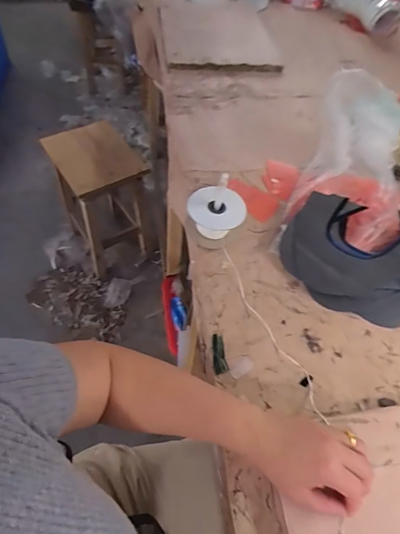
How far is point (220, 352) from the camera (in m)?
0.494
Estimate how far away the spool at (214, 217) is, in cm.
61.0
